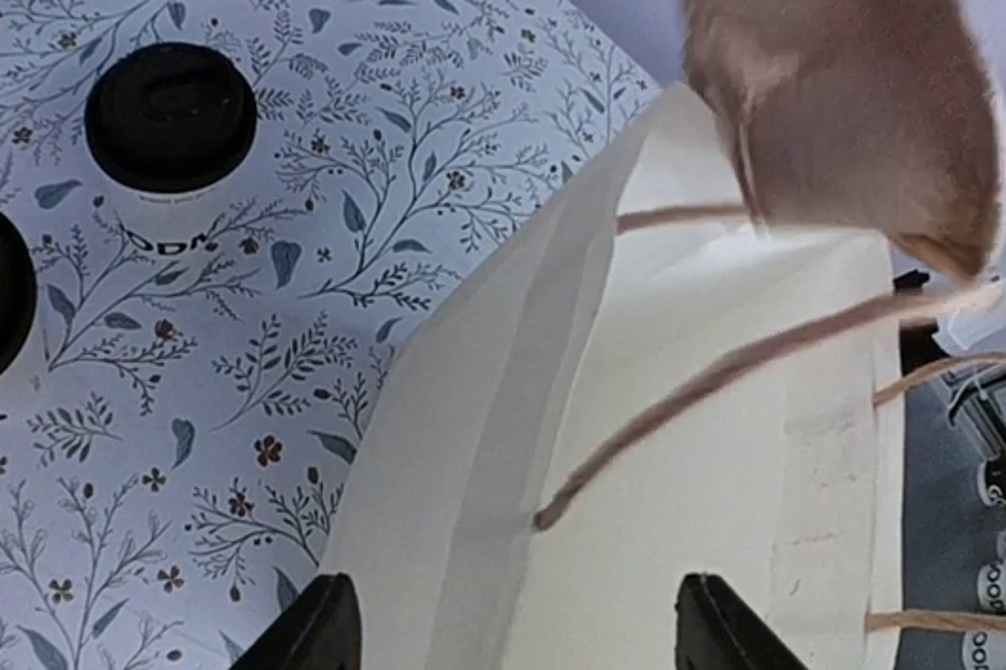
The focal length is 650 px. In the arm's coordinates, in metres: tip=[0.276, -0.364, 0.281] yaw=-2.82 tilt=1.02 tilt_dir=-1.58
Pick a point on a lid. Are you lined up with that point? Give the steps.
Lid: at (169, 118)
Going straight down, the gripper lands at: (281, 588)
Gap right in the image ~ -0.101 m
Gap up in the image ~ 0.194 m
Image right, in the arm's axes = (cos(yaw), sin(yaw)) = (cos(-2.82), sin(-2.82)) = (-0.949, -0.316)
Image up, in the arm's axes = (-sin(yaw), cos(yaw)) = (0.316, -0.949)
Move = gap right * image right + gap up * image up = -0.101 * (-0.949, -0.316) + 0.194 * (0.316, -0.949) = (0.157, -0.152) m
Target = tip + move = (0.276, -0.364) + (0.157, -0.152) = (0.433, -0.516) m
Length of the move = sqrt(0.157**2 + (-0.152)**2) = 0.219 m
Lined up (within 0.02 m)? 0.219 >= 0.02, so no
